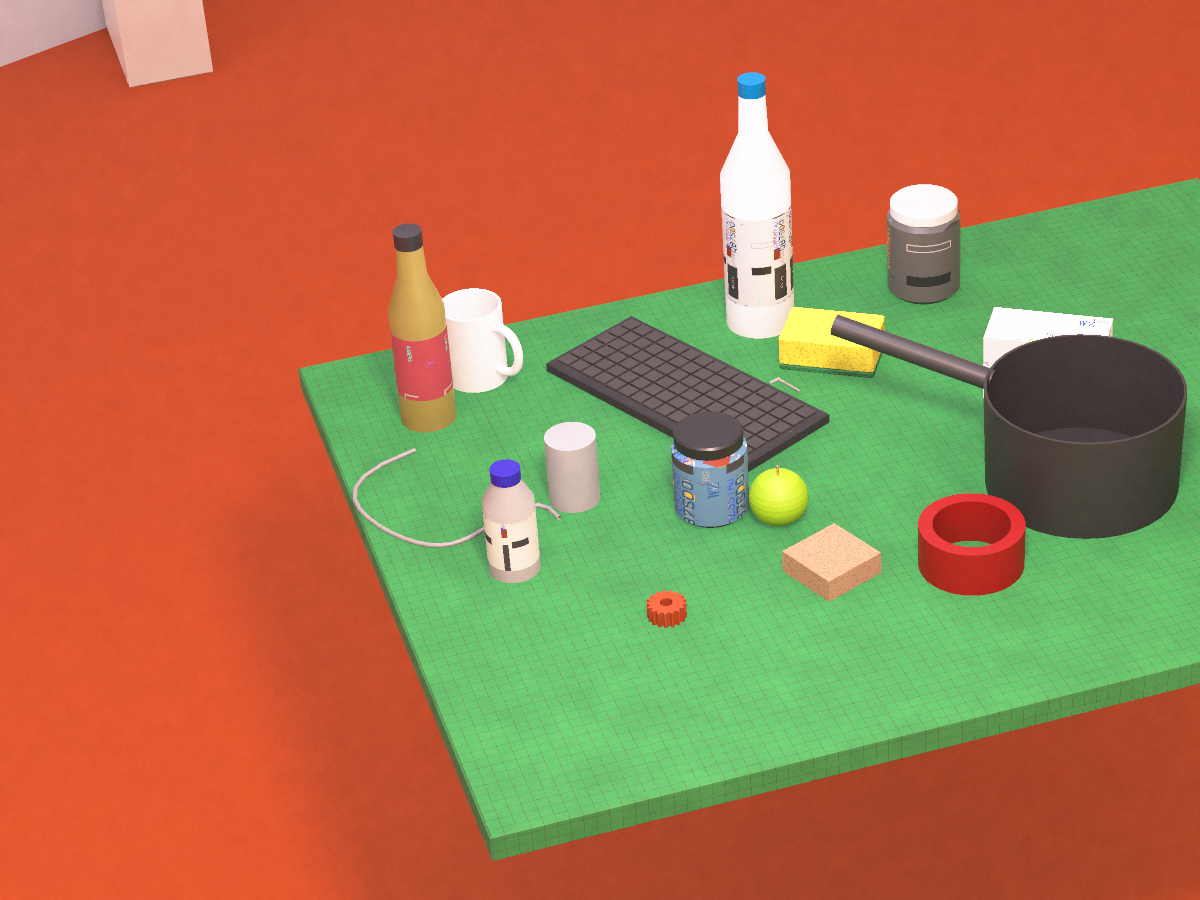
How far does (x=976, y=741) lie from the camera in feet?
11.69

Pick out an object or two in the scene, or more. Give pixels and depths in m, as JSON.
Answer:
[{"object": "mug", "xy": [479, 341], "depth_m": 3.110}]

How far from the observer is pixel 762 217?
3.11 meters

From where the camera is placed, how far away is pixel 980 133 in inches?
191.05

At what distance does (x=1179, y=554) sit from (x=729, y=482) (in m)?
0.45

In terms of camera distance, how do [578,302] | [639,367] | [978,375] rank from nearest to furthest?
[978,375] → [639,367] → [578,302]

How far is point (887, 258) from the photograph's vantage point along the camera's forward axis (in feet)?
10.64

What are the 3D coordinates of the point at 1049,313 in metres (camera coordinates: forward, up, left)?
(3.058, 0.144, -0.476)

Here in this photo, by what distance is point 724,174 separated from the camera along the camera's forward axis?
311.5 cm

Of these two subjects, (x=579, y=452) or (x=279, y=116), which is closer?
(x=579, y=452)

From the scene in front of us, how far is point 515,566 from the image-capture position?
2.84 metres

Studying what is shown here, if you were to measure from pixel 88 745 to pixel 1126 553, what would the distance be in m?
1.46

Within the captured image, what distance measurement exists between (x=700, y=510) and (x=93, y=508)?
146.2 cm

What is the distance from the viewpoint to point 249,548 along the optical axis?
4.00 m

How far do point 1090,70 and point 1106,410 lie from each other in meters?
2.14

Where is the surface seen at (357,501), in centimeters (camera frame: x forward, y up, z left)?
(298.1, -5.3, 25.0)

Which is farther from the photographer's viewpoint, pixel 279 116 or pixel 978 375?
pixel 279 116

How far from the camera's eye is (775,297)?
3.17 m
